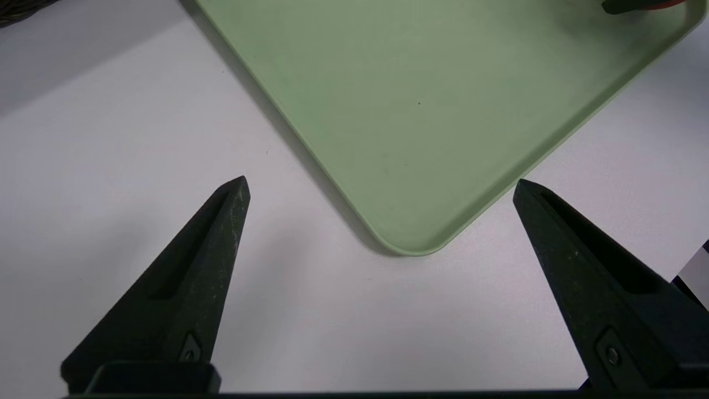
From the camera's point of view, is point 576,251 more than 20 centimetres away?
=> No
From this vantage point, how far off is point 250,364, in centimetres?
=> ~21.3 centimetres
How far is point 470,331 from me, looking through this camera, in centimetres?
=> ~24.1 centimetres
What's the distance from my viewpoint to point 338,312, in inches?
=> ~8.9 inches
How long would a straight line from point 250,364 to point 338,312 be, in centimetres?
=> ~6.1 centimetres
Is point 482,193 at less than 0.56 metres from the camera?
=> Yes
